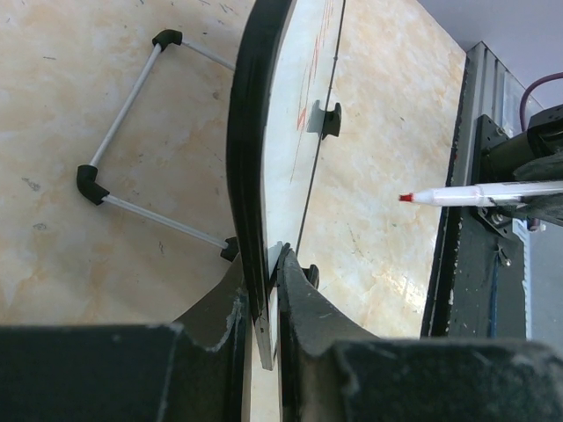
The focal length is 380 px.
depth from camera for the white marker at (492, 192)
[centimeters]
about 17 cm
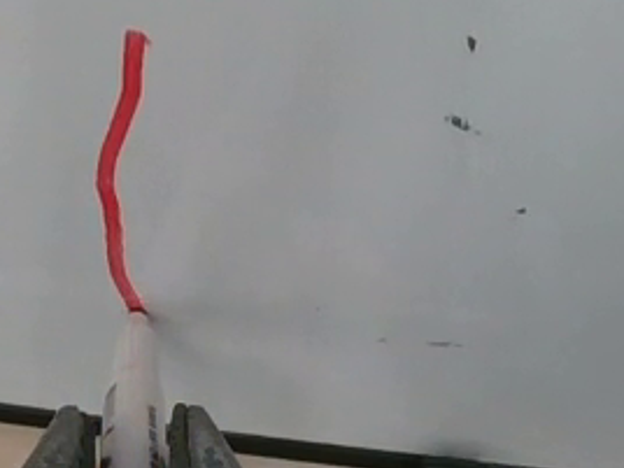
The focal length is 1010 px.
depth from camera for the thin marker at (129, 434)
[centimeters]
about 12 cm
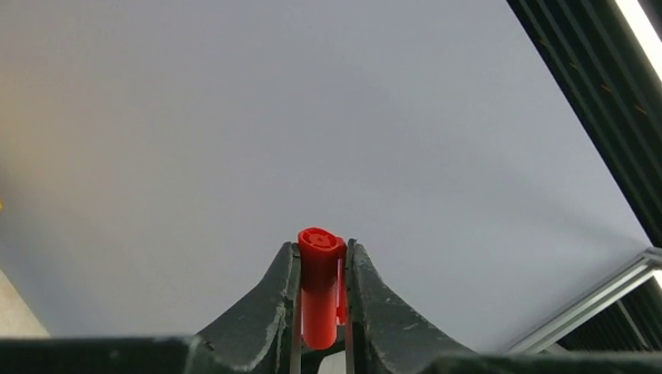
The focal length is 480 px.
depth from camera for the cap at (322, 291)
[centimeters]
about 15 cm
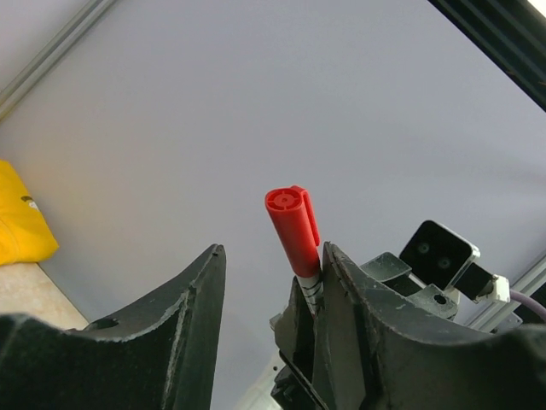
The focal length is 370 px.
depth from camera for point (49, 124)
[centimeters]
about 81 cm
